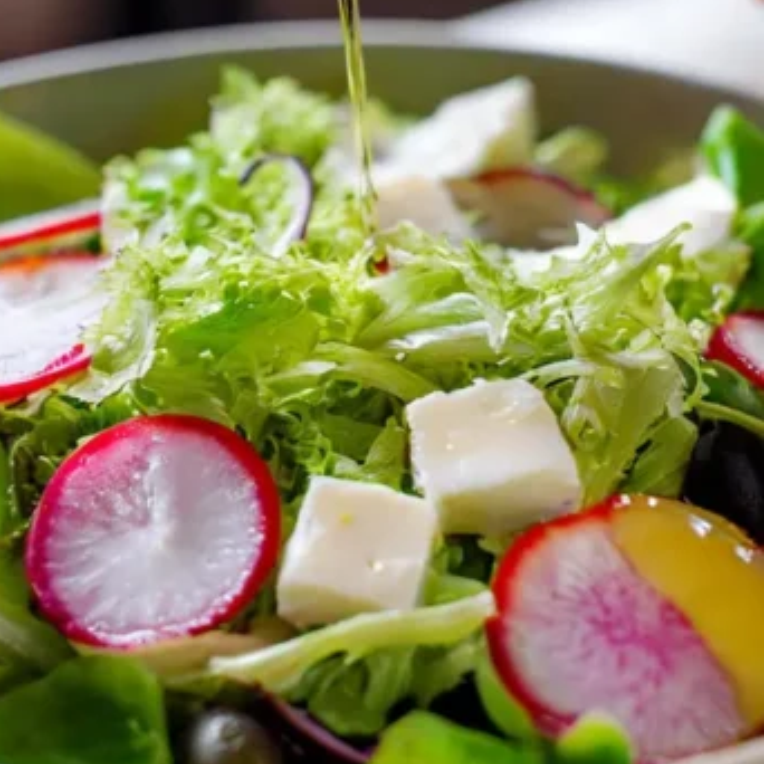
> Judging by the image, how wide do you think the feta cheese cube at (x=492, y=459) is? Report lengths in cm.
2.2 cm or so.
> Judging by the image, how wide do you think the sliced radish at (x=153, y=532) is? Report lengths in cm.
3.4 cm or so.
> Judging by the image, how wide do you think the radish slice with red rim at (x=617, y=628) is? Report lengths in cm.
3.6 cm or so.
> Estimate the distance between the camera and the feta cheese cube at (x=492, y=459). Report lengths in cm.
Looks like 35.9 cm.
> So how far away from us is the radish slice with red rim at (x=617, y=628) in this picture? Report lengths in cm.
It's 33.9 cm away.
